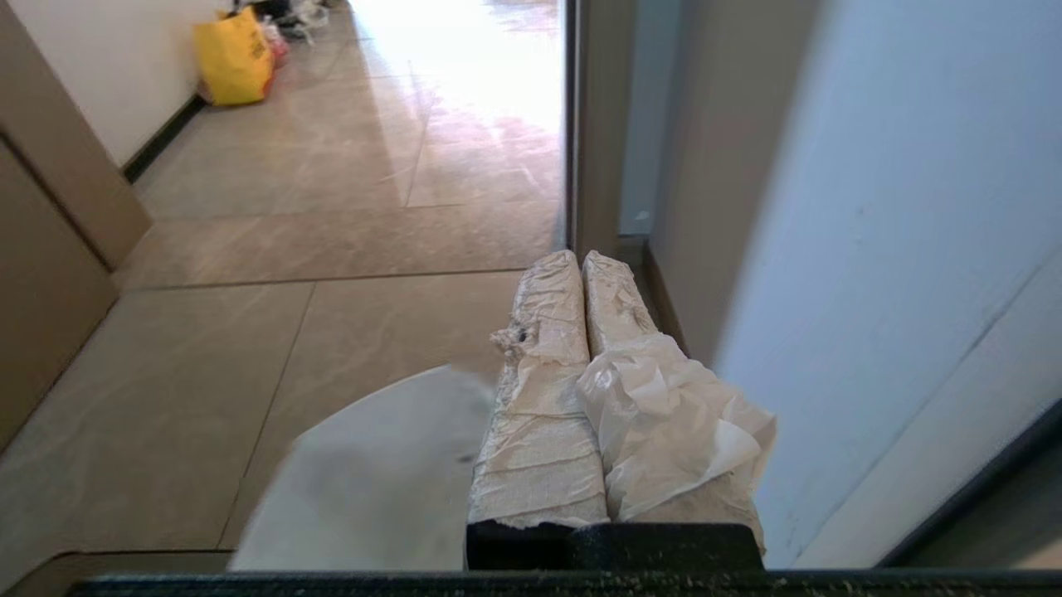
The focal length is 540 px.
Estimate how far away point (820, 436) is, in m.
0.49
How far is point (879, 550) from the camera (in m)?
0.54
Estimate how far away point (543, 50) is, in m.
2.04
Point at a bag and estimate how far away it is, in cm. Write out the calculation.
Location: (234, 55)
Opposite edges: (200, 67), (269, 50)
Size in the image = sqrt((269 - 200)^2 + (67 - 50)^2) = 71 px
Physical size: about 22.8 cm
Distance from the camera = focal length * physical size / size in the image = 540 * 22.8 / 71 = 173.4 cm
